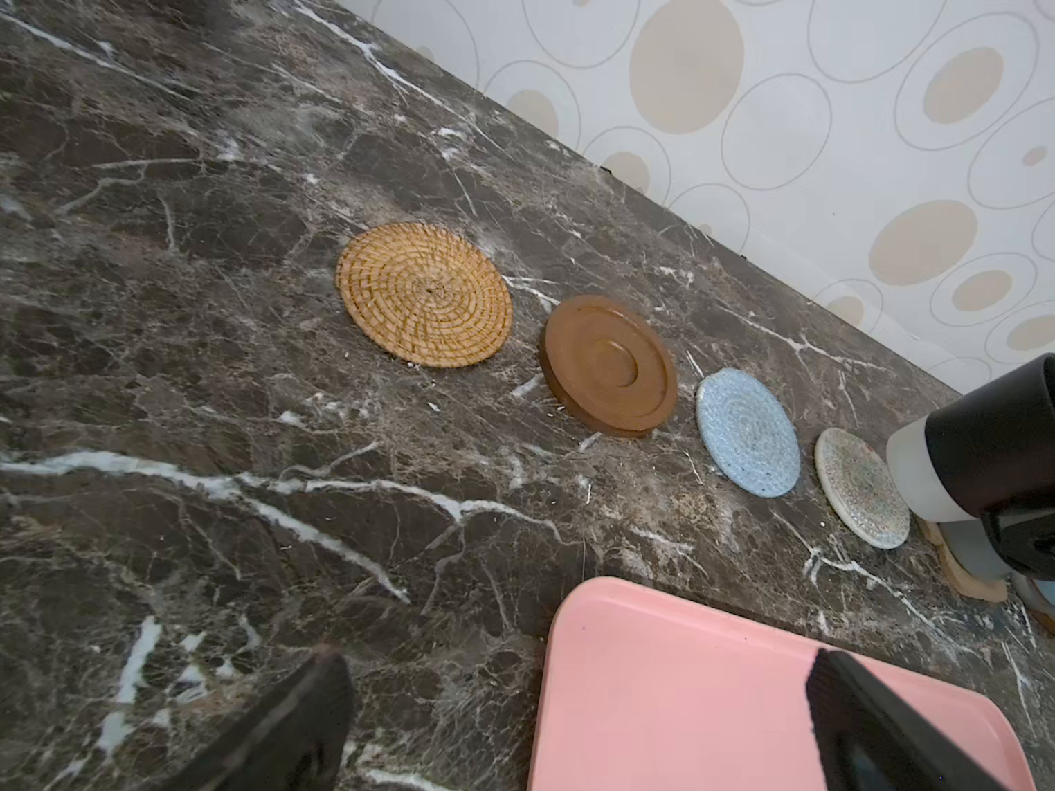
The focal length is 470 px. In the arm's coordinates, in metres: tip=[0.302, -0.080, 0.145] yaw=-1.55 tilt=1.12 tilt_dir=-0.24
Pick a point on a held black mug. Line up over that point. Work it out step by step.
Held black mug: at (1018, 438)
Where the gripper would land: (424, 721)
Error right in the image ≈ 0.288 m
Error up in the image ≈ 0.127 m
Image right, in the arm's axes = (cos(yaw), sin(yaw)) = (cos(-1.55), sin(-1.55)) = (0.021, -1.000)
Image up, in the arm's axes = (-sin(yaw), cos(yaw)) = (1.000, 0.021)
Move = error right × image right + error up × image up = 0.288 × (0.021, -1.000) + 0.127 × (1.000, 0.021) = (0.133, -0.285) m
Target = tip + move = (0.302, -0.080) + (0.133, -0.285) = (0.435, -0.365) m
Distance to move = √(0.133² + (-0.285)²) = 0.315 m
Lined up before the move (within 0.02 m)? 0.315 ≥ 0.02, so no
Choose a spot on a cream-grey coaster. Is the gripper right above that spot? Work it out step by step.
Cream-grey coaster: at (860, 488)
Where the gripper would land: (424, 721)
Error right in the image ≈ 0.342 m
Error up in the image ≈ 0.164 m
Image right, in the arm's axes = (cos(yaw), sin(yaw)) = (cos(-1.55), sin(-1.55)) = (0.021, -1.000)
Image up, in the arm's axes = (-sin(yaw), cos(yaw)) = (1.000, 0.021)
Move = error right × image right + error up × image up = 0.342 × (0.021, -1.000) + 0.164 × (1.000, 0.021) = (0.171, -0.339) m
Target = tip + move = (0.302, -0.080) + (0.171, -0.339) = (0.473, -0.419) m
Distance to move = √(0.171² + (-0.339)²) = 0.380 m
Lined up (within 0.02 m)? 0.380 ≥ 0.02, so no
